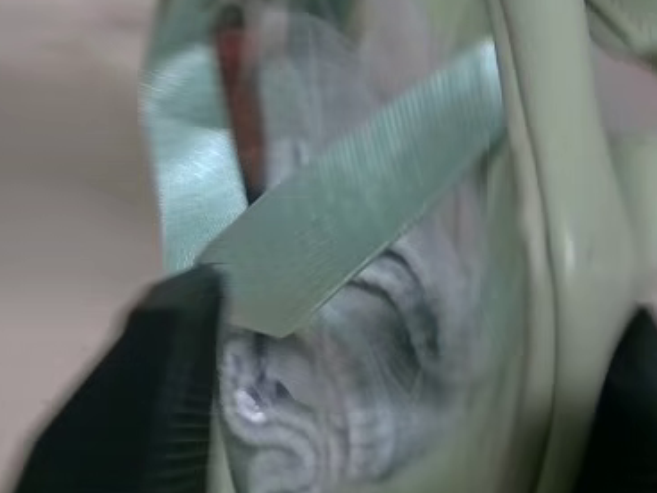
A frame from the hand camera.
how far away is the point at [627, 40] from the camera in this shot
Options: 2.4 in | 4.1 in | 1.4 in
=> 4.1 in
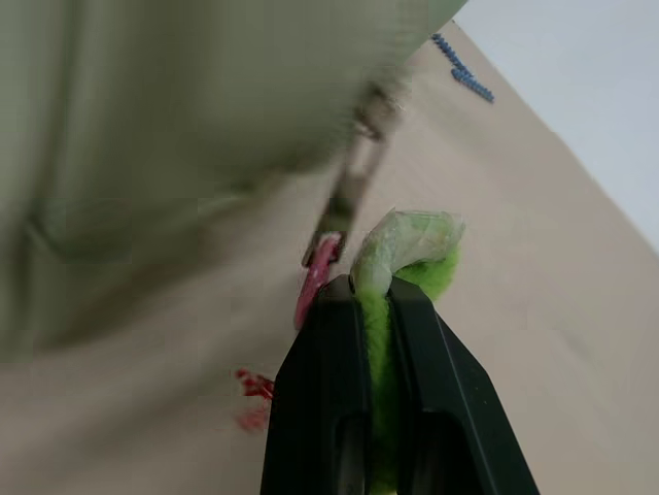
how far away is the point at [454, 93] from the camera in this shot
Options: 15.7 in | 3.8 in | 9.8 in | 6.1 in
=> 15.7 in
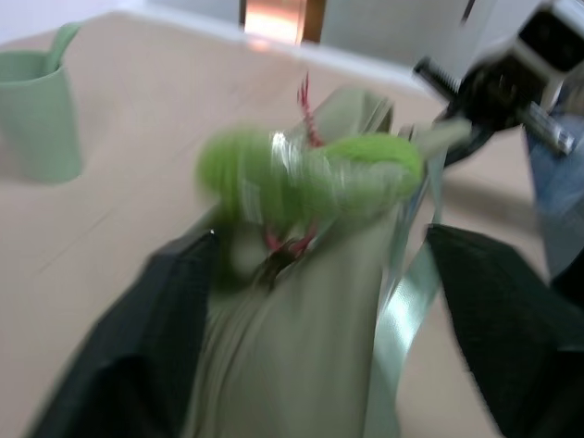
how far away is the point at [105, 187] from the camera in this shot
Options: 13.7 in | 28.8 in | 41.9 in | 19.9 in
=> 13.7 in
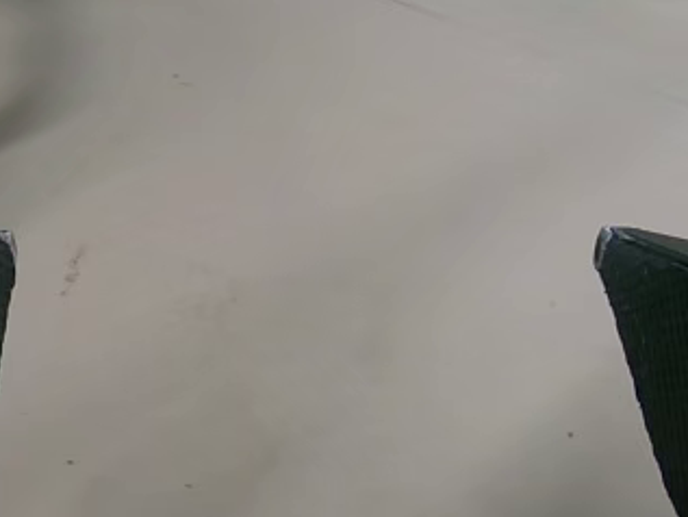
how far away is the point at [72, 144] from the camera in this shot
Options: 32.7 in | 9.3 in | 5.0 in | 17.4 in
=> 9.3 in
